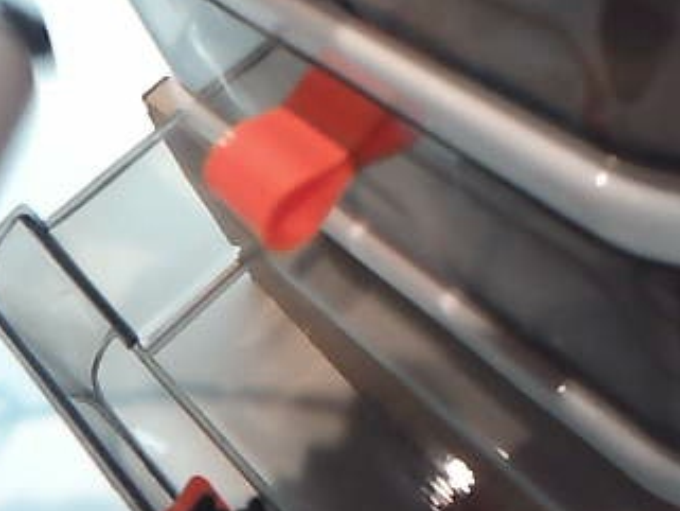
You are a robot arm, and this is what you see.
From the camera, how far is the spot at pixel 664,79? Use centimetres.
Close to 6.2cm.

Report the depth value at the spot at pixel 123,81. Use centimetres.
Approximately 42.5cm.

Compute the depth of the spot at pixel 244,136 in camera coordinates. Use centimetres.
It's about 10.3cm away.

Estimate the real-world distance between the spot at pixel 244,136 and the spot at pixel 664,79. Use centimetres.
Approximately 5.2cm.

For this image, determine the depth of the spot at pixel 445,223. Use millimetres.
Depth: 106mm.

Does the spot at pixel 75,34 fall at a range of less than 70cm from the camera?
yes

